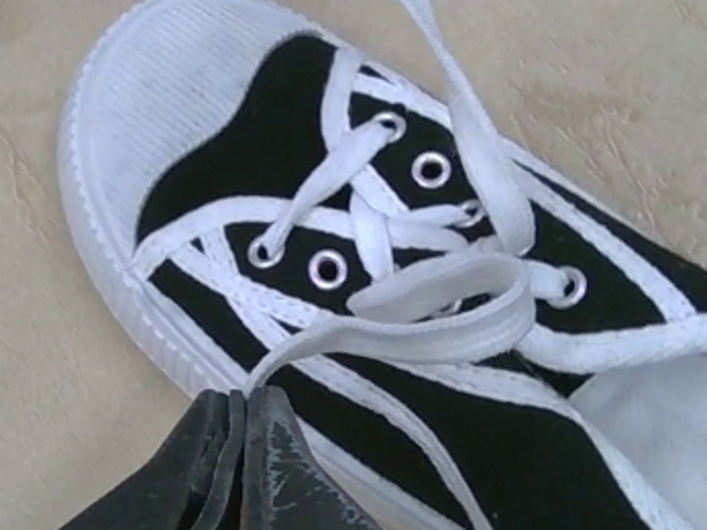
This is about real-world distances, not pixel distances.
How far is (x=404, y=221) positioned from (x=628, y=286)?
0.049m

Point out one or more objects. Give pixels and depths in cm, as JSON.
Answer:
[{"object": "eyelets", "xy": [432, 170], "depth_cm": 19.8}]

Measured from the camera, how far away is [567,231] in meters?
0.177

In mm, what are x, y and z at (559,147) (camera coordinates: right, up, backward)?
(59, 34, -259)

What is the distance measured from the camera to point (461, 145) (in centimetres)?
19.4

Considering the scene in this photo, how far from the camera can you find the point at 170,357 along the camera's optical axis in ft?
0.689

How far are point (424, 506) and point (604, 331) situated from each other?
51mm

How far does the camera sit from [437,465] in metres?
0.177

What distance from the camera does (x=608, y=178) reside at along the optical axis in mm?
256

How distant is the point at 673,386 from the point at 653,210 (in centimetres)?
7.5

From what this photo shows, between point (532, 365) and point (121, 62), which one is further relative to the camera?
point (121, 62)

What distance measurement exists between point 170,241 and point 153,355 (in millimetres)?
35

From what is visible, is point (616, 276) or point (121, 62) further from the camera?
point (121, 62)

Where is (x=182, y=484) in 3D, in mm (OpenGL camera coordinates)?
(-19, -25, -98)

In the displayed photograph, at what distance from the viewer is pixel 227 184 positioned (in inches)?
8.06

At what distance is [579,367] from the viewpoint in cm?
16.8

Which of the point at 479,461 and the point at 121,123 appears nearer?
the point at 479,461

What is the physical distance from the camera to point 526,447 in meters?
0.169
